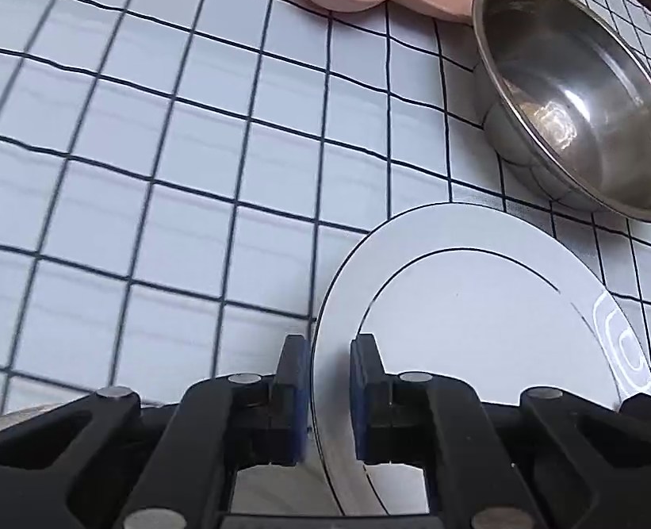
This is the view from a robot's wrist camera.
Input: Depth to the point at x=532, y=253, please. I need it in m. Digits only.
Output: 0.210
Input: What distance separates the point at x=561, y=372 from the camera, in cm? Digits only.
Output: 19.6
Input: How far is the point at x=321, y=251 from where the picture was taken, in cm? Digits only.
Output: 27.4
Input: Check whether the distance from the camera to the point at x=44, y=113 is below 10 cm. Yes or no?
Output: no
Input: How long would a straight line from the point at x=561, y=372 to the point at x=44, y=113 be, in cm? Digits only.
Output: 23.9
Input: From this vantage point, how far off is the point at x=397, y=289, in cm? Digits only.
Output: 18.8
